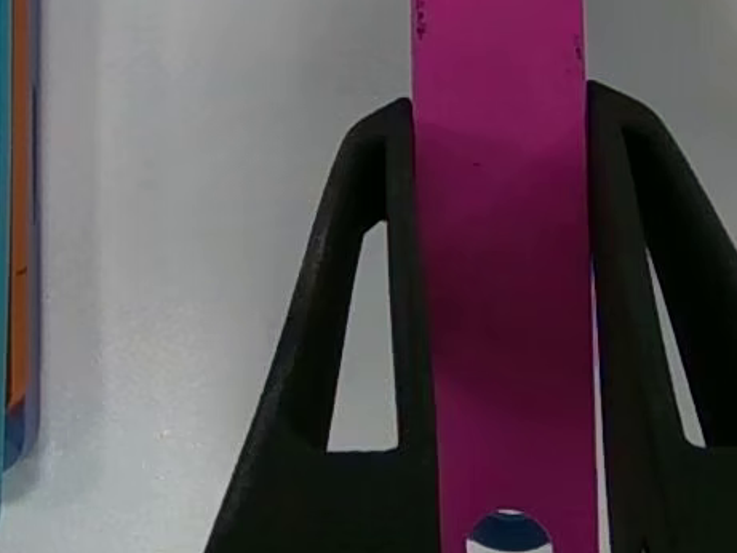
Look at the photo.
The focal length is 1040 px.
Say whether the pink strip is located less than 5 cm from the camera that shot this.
No.
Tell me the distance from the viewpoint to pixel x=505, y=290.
Pixel x=505, y=290 sits about 12.1 cm away.
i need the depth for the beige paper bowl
I can't see the beige paper bowl here.
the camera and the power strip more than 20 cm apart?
The camera can't see the power strip from here.
